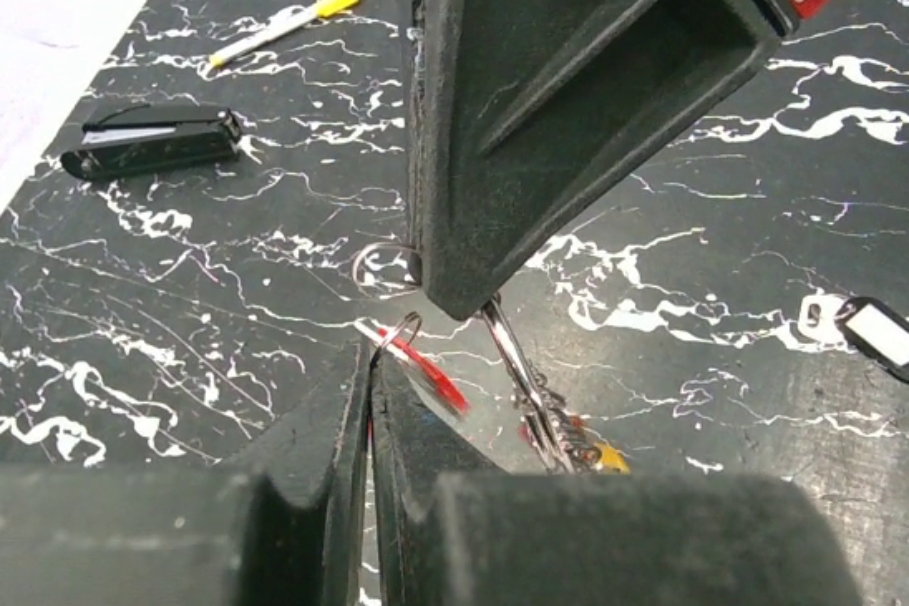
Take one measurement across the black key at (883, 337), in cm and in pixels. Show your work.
Physical size ≈ 2.4 cm
Edges: (869, 357), (899, 315)
Size in the image = √((899 - 869)² + (357 - 315)²) = 52 px
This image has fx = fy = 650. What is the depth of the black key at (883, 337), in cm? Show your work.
Depth = focal length × physical size / size in the image = 650 × 2.4 / 52 = 30.0 cm
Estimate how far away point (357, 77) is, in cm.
51.0
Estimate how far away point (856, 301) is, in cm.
32.6
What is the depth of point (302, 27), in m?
0.557
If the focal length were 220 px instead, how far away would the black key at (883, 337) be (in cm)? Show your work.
Depth = focal length × physical size / size in the image = 220 × 2.4 / 52 = 10.2 cm
